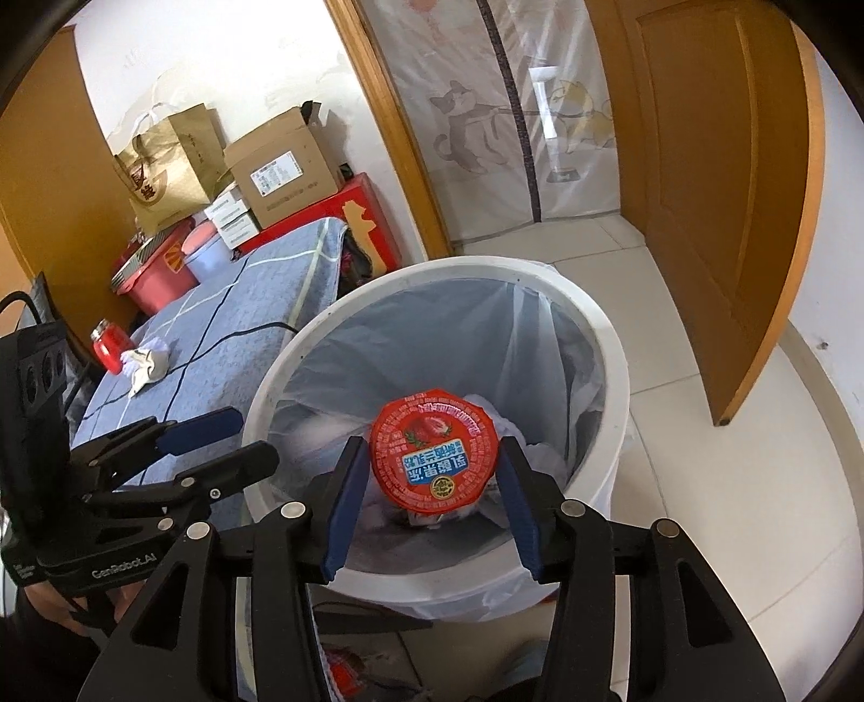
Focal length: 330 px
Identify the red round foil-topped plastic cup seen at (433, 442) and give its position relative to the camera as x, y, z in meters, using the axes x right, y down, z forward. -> (0.001, 0.028, 0.117)
